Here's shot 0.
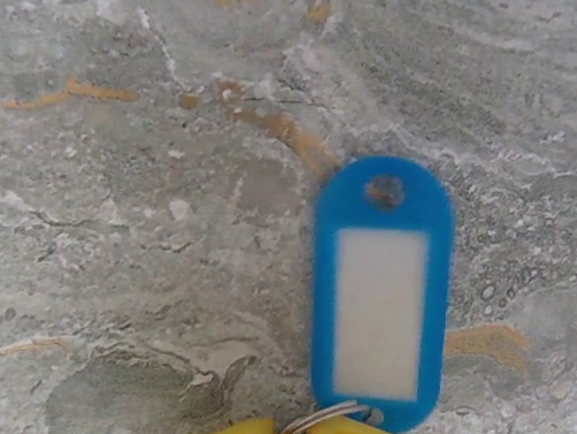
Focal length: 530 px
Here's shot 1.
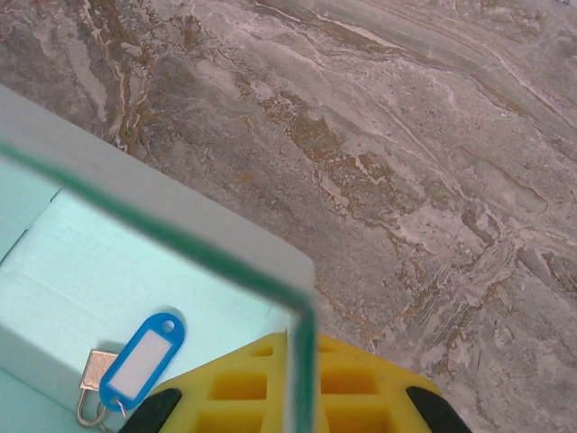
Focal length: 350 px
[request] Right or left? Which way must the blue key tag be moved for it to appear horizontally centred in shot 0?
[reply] Left
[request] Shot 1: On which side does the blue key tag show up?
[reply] Left
